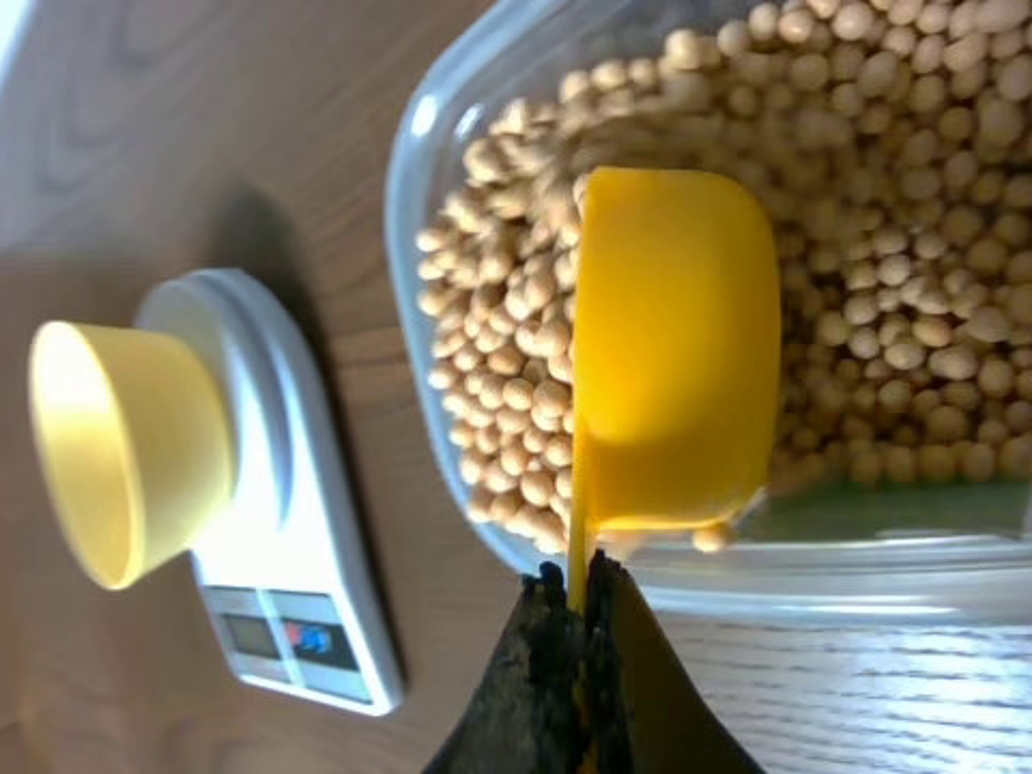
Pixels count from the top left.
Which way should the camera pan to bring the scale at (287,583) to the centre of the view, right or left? Left
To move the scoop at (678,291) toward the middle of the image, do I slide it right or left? Left
